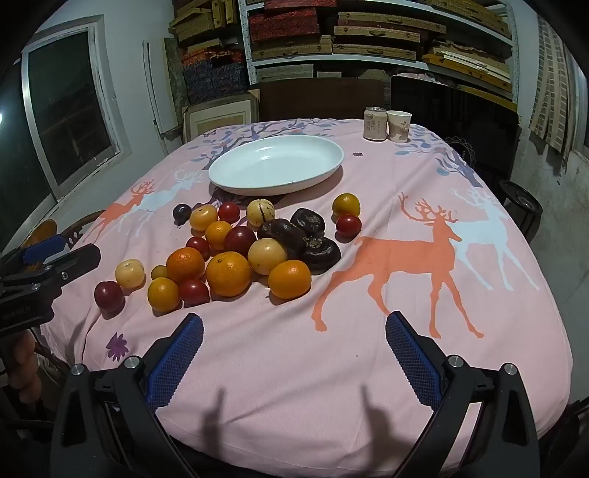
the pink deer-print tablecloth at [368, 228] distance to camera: 264 millimeters.
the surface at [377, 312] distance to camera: 196 millimeters.
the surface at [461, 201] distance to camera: 306 millimeters.
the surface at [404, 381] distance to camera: 142 millimeters.
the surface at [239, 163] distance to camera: 454 millimeters.
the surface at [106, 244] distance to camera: 310 millimeters.
